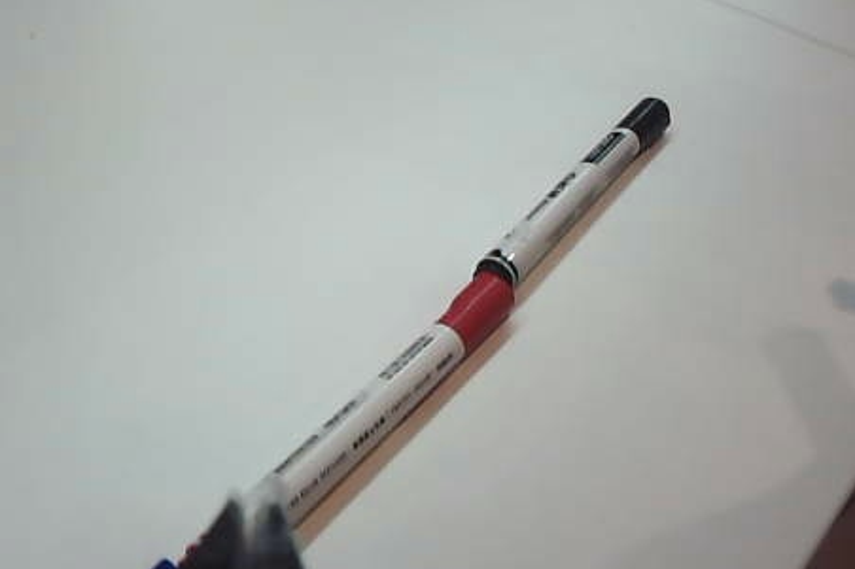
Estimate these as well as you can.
- the red marker at (394, 390) left/right from fingers: 2.7 cm to the right.
- end effector to the red marker at (394, 390) axial: 14.1 cm.
